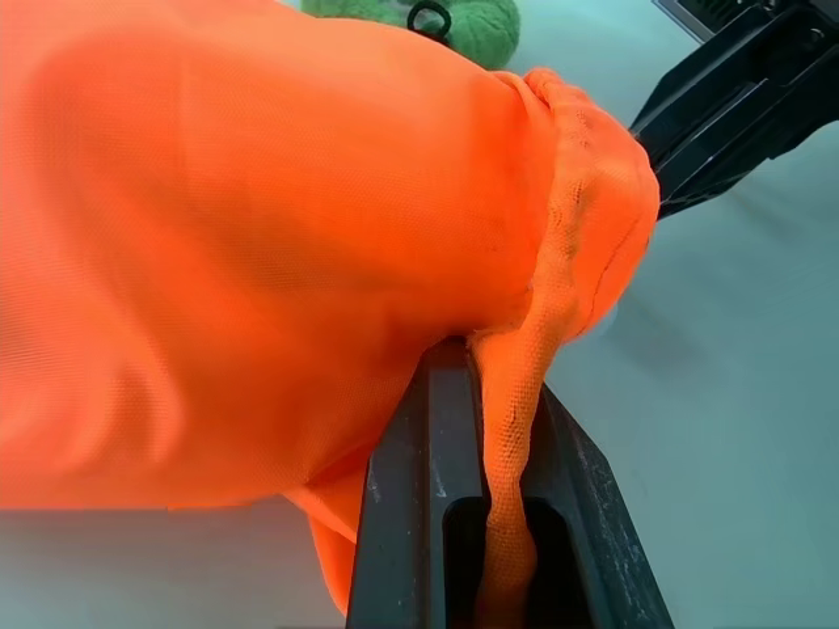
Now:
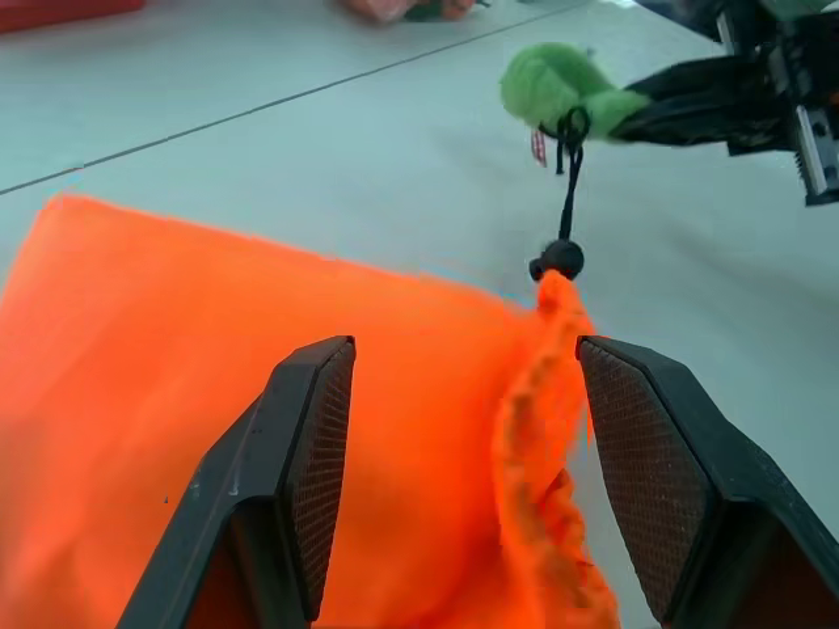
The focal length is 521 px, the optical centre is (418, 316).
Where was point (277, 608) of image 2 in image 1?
on the gripper
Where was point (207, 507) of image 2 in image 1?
on the gripper
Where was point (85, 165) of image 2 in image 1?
out of view
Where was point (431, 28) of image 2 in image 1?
out of view
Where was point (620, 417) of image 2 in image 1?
on the gripper
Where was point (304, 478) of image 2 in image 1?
on the gripper
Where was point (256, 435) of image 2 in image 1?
on the gripper
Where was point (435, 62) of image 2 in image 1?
out of view
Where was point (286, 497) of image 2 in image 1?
on the gripper
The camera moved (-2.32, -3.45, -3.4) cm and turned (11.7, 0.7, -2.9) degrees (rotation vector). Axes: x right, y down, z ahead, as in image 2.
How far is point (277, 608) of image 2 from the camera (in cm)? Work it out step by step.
Match in image 1: it moves with the camera, so can't triangulate
Depth: about 6.4 cm
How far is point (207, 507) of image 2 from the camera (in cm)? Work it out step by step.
Match in image 1: it moves with the camera, so can't triangulate
Depth: about 6.0 cm
